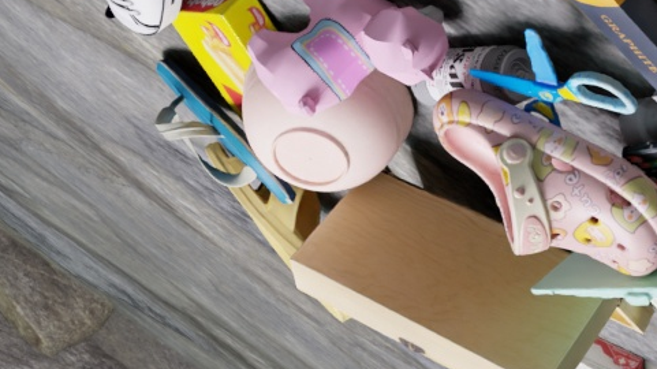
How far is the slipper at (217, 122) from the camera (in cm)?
124.6
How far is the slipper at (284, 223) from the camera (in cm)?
140.7
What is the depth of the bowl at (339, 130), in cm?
106.9
